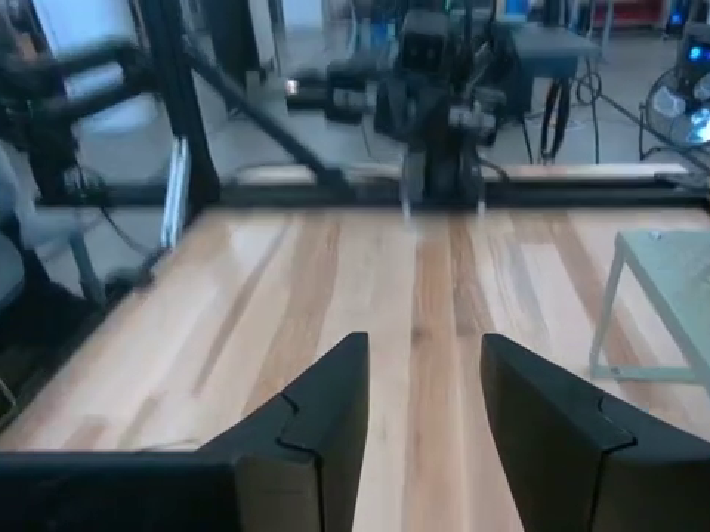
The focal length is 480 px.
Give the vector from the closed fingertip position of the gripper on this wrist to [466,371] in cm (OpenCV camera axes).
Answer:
(8.1, 7.2, 30.4)

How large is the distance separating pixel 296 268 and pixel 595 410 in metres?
0.53

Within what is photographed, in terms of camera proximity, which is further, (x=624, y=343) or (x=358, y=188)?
(x=358, y=188)

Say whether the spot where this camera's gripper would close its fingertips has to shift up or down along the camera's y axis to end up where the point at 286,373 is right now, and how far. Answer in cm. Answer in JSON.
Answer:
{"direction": "down", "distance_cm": 7.5}

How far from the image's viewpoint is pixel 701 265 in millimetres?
289

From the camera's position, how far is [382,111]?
486 millimetres

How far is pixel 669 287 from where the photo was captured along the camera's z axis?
272 mm

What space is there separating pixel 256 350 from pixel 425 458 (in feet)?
0.63

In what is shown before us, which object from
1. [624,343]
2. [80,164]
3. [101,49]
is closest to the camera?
[624,343]

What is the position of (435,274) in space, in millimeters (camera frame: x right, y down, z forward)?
(93, 9, 549)

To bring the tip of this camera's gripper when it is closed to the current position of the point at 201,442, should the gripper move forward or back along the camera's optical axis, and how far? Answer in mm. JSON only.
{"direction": "forward", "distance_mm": 261}

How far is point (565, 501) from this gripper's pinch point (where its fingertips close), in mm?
46

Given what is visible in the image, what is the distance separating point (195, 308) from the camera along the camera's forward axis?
1.716ft

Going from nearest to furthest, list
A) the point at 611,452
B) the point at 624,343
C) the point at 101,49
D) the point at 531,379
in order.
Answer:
the point at 611,452
the point at 531,379
the point at 624,343
the point at 101,49

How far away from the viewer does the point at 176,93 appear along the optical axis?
26.15 inches

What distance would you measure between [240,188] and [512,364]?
0.73 m

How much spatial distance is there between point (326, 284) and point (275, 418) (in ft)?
1.57

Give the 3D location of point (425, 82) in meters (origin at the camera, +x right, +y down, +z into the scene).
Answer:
(0.071, -0.184, 0.479)

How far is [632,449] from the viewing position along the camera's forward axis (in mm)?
56

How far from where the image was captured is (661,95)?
11.083 ft

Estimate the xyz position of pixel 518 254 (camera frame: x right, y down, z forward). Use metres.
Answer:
(0.198, -0.013, 0.572)

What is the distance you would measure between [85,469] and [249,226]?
669 millimetres

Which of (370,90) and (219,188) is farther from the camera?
(219,188)

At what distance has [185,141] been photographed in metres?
0.69

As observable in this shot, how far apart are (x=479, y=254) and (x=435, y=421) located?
0.26 meters

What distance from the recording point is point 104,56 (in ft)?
2.28

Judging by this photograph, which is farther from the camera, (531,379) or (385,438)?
(385,438)
